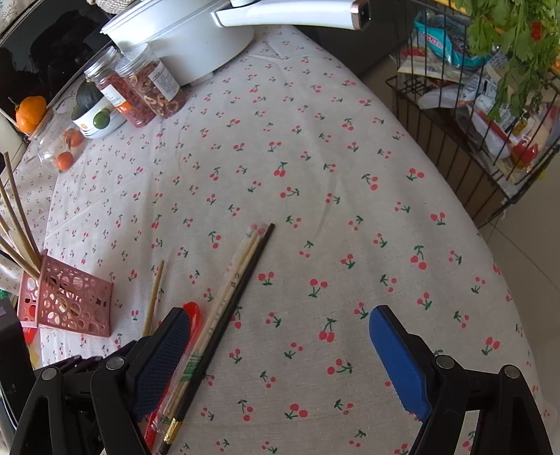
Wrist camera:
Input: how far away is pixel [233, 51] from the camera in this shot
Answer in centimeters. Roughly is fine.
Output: 33 cm
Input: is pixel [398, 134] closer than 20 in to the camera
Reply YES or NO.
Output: YES
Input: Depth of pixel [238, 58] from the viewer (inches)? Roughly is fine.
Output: 14 in
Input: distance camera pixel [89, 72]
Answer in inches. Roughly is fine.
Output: 10 in
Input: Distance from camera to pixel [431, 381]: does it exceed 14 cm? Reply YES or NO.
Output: NO
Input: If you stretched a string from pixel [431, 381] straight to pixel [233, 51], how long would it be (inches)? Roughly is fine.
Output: 18 in
